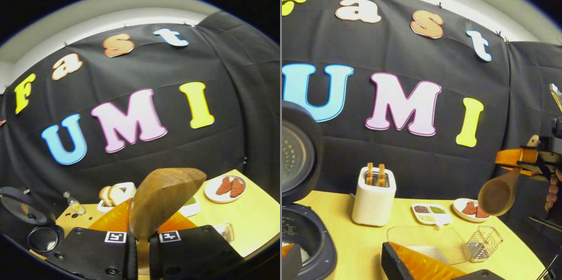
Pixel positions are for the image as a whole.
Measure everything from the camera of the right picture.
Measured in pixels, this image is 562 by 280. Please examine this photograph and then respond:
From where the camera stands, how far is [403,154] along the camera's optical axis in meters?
0.89

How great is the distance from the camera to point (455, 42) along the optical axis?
3.210 feet

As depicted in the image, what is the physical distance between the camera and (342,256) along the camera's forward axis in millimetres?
343

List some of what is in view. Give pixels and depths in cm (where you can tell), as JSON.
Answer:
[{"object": "white toaster", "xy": [373, 202], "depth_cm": 49.7}, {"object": "clear container", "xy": [428, 242]}, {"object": "sectioned dish", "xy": [430, 214], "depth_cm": 69.6}, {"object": "wooden spoon", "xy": [497, 193]}, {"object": "wire mesh holder", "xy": [483, 242]}]

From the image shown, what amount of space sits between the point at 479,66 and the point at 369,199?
1092 mm

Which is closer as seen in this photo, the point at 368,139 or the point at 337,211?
the point at 337,211

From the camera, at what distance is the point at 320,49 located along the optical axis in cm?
65.9

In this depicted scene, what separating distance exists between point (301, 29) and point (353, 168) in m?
0.84

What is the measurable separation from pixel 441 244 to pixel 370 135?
23.38 inches

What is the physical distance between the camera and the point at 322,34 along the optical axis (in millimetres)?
652

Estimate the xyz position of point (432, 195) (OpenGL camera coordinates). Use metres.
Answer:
(0.080, -0.348, -1.007)

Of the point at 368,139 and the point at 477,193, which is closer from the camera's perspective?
the point at 368,139

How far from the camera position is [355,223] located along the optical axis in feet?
1.69

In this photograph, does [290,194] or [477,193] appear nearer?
[290,194]

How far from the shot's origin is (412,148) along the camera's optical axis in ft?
2.98

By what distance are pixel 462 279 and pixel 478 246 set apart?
480 millimetres

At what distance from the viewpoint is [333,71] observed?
70.0 cm

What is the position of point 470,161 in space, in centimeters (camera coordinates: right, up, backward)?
(30.4, -13.3, -109.1)
